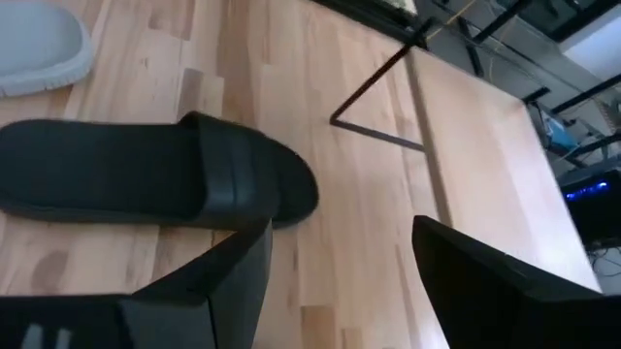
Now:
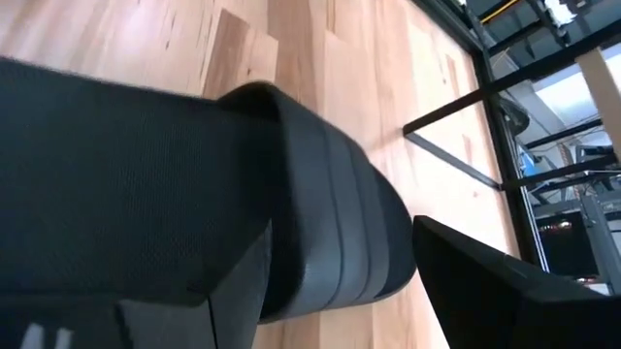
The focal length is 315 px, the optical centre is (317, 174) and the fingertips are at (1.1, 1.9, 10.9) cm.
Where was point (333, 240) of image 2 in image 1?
[228, 195]
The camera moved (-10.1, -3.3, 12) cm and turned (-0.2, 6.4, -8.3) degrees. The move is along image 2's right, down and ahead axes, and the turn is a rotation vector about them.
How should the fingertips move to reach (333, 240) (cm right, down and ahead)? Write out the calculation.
In image 1: (228, 195)
Lens distortion: small
Without the rotation = (228, 195) rotated by (0.2, -6.4, 8.3) degrees = (187, 179)
Disparity in x = 187 - 333 = -146 px
Pixels from centre = 187 - 317 = -130 px
Depth = (focal length * move right - pixels from centre * move ahead) / disparity = (315 * (-10.1) - (-130) * 12) / (-146) = (-3181.5 - (-1560)) / (-146) = -1621.5 / (-146) = 11.1 cm
Right of the camera = (x - centre x) * depth / focal length = (333 - 317) * 11.1 / 315 = 0.6 cm
Down from the camera = (y - centre y) * depth / focal length = (240 - 174) * 11.1 / 315 = 2.3 cm
Offset = (right, down, depth) - fingertips = (0.6, 2.3, 11.1) - (1.1, 1.9, 10.9) = (-0.5, 0.4, 0.2) cm
If I closed now, would that point be between the fingertips? yes
